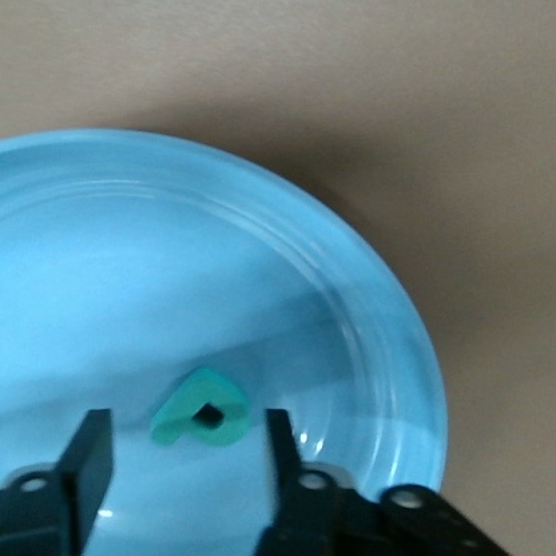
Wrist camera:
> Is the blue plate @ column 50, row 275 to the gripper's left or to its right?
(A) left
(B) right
(A) left
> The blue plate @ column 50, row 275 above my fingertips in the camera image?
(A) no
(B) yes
(B) yes
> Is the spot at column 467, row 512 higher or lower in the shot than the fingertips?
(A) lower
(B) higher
(A) lower
